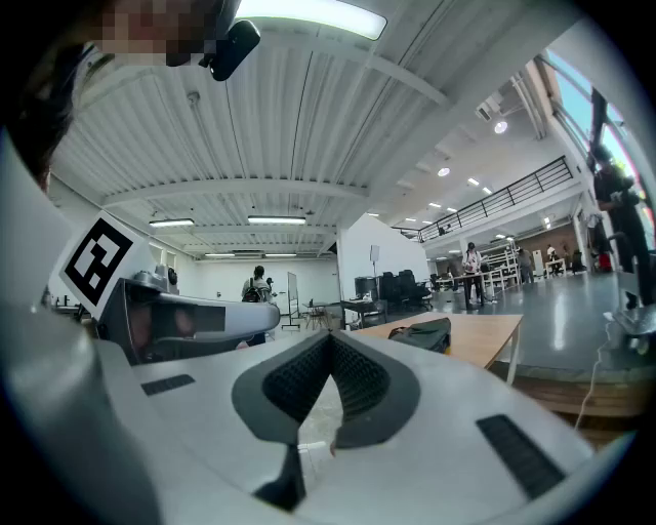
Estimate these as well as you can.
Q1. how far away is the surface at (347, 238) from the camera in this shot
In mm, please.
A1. About 4448 mm from the camera.

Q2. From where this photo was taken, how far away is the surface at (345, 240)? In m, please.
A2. Its depth is about 4.403 m.

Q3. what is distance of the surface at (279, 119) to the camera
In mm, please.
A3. Roughly 1333 mm from the viewpoint.

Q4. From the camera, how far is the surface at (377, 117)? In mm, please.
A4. It's roughly 1369 mm from the lens.

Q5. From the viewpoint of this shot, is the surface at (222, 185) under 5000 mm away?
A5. yes

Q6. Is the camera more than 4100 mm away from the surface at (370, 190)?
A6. no

